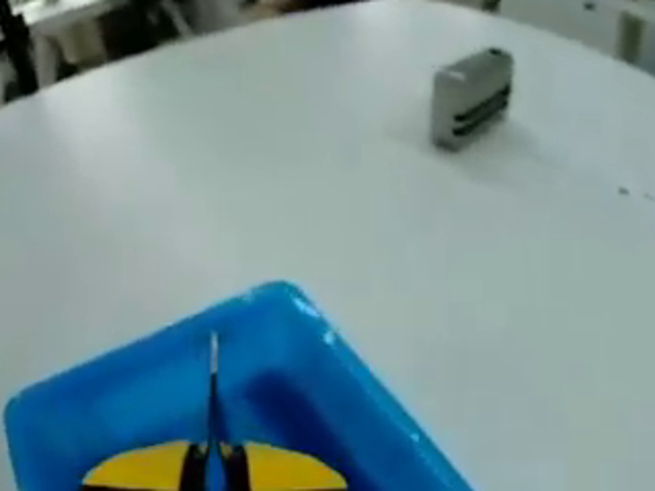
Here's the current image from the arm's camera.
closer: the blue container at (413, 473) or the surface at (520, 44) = blue container at (413, 473)
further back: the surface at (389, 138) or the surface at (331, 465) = surface at (389, 138)
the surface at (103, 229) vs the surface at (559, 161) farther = surface at (559, 161)
